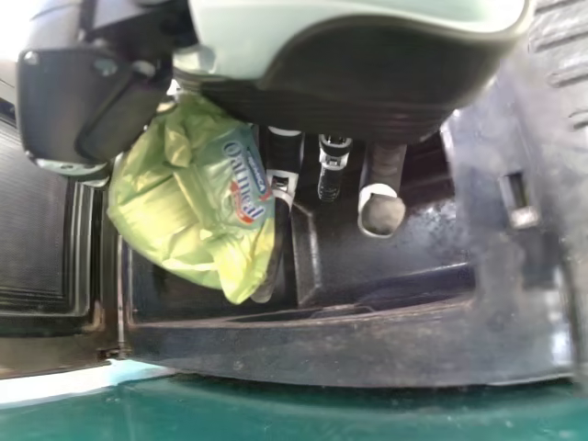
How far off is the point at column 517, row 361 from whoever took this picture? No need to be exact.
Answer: 12 cm
